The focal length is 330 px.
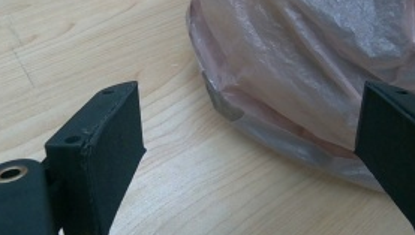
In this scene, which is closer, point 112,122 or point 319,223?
point 112,122

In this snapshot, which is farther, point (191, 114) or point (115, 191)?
point (191, 114)

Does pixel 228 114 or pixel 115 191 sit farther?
pixel 228 114

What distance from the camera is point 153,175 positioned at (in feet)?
0.64

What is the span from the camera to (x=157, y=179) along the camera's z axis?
19.2cm

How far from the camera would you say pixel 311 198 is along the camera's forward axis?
184mm

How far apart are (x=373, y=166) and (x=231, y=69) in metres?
0.12

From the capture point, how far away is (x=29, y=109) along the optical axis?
226 millimetres

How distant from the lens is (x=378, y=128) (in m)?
0.09

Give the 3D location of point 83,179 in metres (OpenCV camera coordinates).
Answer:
(-0.027, 0.013, 0.074)

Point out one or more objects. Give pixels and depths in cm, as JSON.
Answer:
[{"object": "round bin", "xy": [226, 102], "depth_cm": 20.2}]

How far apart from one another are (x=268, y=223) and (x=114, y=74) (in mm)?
157

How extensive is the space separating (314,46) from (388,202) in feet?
0.33

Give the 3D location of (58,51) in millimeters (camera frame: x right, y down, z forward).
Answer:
(-120, -54, 267)

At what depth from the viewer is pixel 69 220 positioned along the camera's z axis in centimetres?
7.8

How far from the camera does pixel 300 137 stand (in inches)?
7.34

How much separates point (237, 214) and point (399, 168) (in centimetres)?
10.8

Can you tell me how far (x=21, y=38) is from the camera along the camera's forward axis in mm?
279
